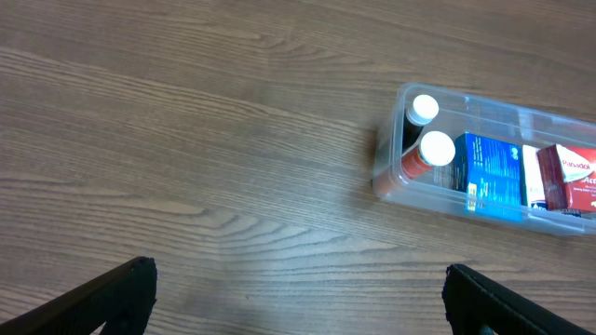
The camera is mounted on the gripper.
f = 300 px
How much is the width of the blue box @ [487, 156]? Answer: 8.6 cm, roughly.
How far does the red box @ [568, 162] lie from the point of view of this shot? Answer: Approximately 38.5 cm.
